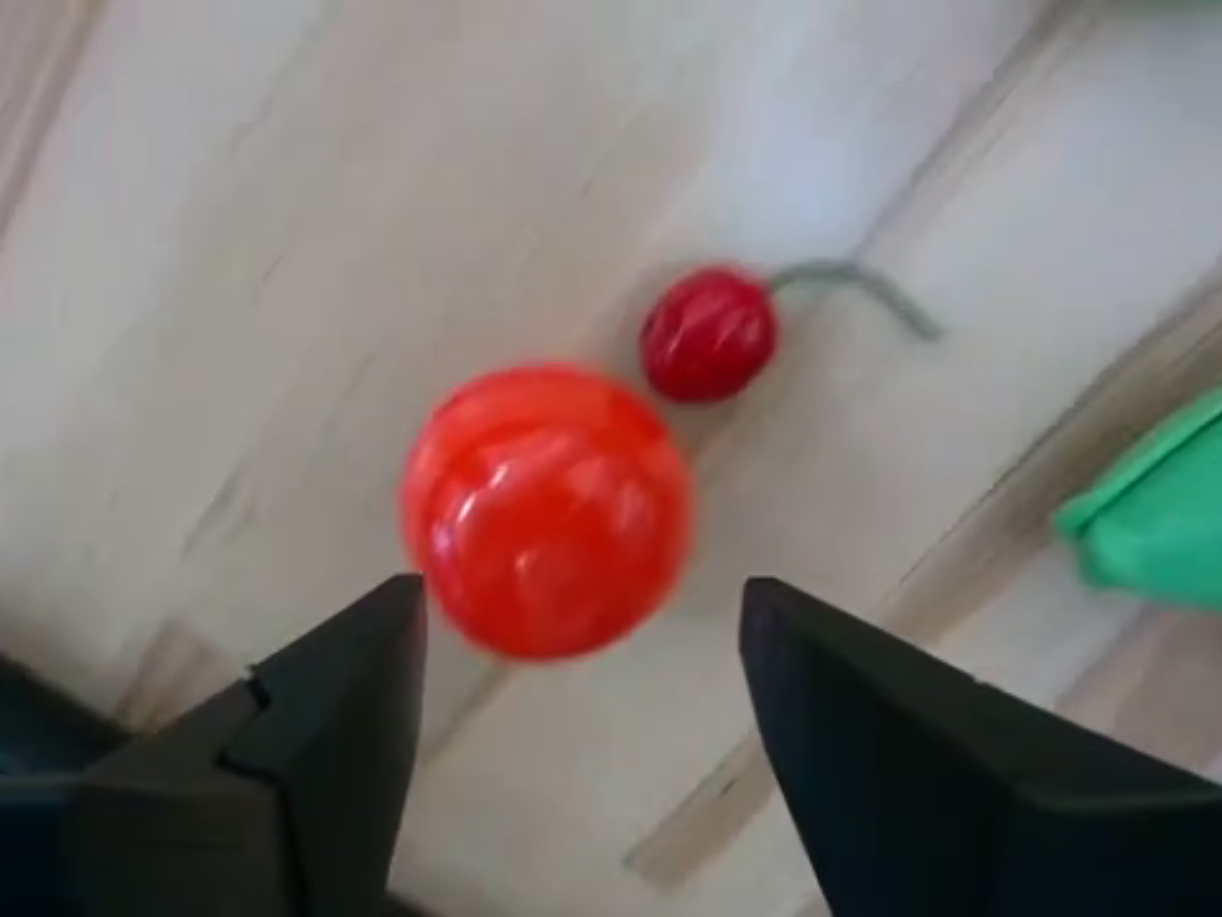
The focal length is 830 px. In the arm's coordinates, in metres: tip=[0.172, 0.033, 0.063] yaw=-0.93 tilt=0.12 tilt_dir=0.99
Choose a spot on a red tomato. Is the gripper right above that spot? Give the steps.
Red tomato: pixel (546, 485)
Spot straight below the gripper: (579, 536)
Error right in the image ≈ -0.005 m
Error up in the image ≈ 0.008 m
Image right, in the arm's axes = (cos(yaw), sin(yaw)) = (cos(-0.93), sin(-0.93)) = (0.598, -0.802)
Image up, in the arm's axes = (-sin(yaw), cos(yaw)) = (0.802, 0.598)
Move = error right * image right + error up * image up = -0.005 * (0.598, -0.802) + 0.008 * (0.802, 0.598) = (0.003, 0.009) m
New position = tip + move = (0.172, 0.033) + (0.003, 0.009) = (0.175, 0.042) m
Distance to move = sqrt(0.003^2 + 0.009^2) = 0.009 m
Lined up (within 0.02 m)? 0.009 < 0.02, so yes
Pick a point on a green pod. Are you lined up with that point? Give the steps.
Green pod: pixel (1192, 531)
Spot straight below the gripper: (579, 536)
Error right in the image ≈ 0.112 m
Error up in the image ≈ -0.002 m
Image right, in the arm's axes = (cos(yaw), sin(yaw)) = (cos(-0.93), sin(-0.93)) = (0.598, -0.802)
Image up, in the arm's axes = (-sin(yaw), cos(yaw)) = (0.802, 0.598)
Move = error right * image right + error up * image up = 0.112 * (0.598, -0.802) + (-0.002) * (0.802, 0.598) = (0.065, -0.091) m
New position = tip + move = (0.172, 0.033) + (0.065, -0.091) = (0.237, -0.058) m
Distance to move = sqrt(0.065^2 + (-0.091)^2) = 0.112 m
Lined up (within 0.02 m)? 0.112 >= 0.02, so no
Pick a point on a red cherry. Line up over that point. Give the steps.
Red cherry: pixel (711, 332)
Spot straight below the gripper: (579, 536)
Error right in the image ≈ 0.025 m
Error up in the image ≈ 0.033 m
Image right, in the arm's axes = (cos(yaw), sin(yaw)) = (cos(-0.93), sin(-0.93)) = (0.598, -0.802)
Image up, in the arm's axes = (-sin(yaw), cos(yaw)) = (0.802, 0.598)
Move = error right * image right + error up * image up = 0.025 * (0.598, -0.802) + 0.033 * (0.802, 0.598) = (0.041, 0.000) m
New position = tip + move = (0.172, 0.033) + (0.041, 0.000) = (0.213, 0.033) m
Distance to move = sqrt(0.041^2 + 0.000^2) = 0.041 m
Already lined up (within 0.02 m)? 0.041 >= 0.02, so no
